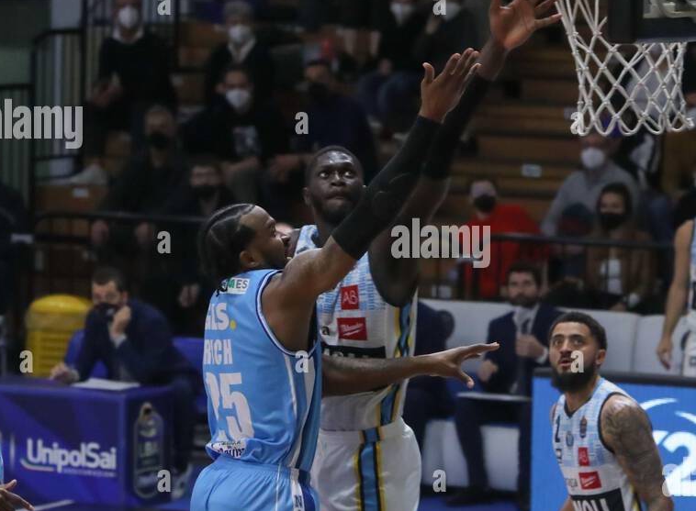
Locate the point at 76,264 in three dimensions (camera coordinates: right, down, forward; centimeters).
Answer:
(-222, 8, 1643)

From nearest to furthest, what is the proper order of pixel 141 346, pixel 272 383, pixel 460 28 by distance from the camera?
pixel 272 383
pixel 141 346
pixel 460 28

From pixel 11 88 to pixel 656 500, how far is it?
1274cm

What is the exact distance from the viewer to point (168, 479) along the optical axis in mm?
12726

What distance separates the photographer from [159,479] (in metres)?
12.9

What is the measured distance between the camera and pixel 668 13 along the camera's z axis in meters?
6.86

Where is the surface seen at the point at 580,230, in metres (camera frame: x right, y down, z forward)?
(1.64, -0.18, 13.98)

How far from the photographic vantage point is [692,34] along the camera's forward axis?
688 centimetres

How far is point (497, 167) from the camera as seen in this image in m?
16.6

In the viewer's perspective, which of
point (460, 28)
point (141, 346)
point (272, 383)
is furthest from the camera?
point (460, 28)

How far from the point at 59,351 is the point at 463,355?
8.44m

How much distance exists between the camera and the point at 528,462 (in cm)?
1232

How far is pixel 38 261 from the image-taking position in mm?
16843

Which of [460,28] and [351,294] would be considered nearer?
[351,294]

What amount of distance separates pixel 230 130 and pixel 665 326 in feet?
16.5

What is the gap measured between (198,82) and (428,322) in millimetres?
6718

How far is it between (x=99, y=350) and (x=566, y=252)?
10.6 ft

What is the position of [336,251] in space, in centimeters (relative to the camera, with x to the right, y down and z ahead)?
(-3, -1, 597)

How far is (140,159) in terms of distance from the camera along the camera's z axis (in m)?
15.8

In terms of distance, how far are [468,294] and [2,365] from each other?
329 centimetres

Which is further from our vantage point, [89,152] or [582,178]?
[89,152]

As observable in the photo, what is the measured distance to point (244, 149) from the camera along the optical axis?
51.9 ft

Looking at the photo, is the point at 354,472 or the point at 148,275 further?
the point at 148,275
